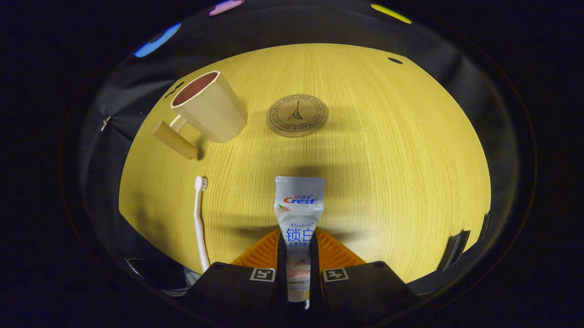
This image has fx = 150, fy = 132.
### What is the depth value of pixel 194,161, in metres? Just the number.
0.211

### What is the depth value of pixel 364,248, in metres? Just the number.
0.129

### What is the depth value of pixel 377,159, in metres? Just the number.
0.166

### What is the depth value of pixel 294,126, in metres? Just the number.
0.201

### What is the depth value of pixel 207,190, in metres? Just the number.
0.188

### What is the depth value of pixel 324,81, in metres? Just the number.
0.237

